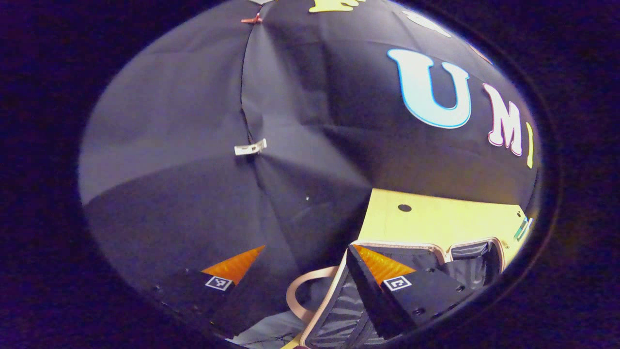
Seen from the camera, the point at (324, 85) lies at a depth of 0.45 m.
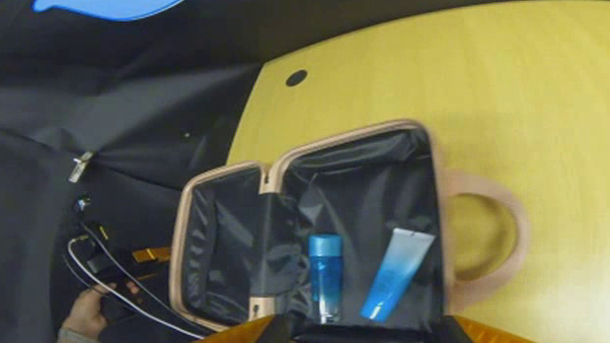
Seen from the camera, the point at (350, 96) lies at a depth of 0.50 m.
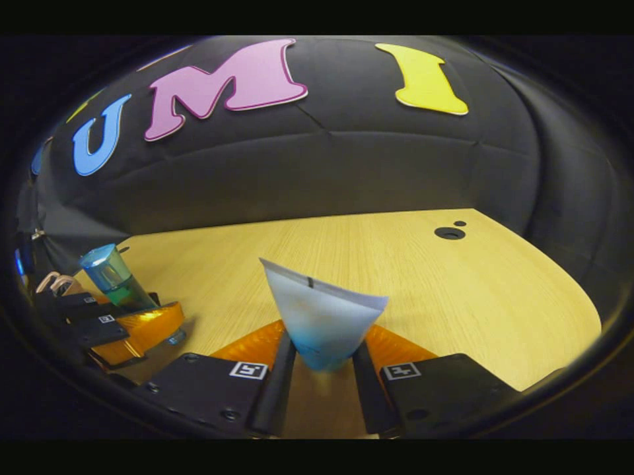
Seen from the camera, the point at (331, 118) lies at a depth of 0.33 m.
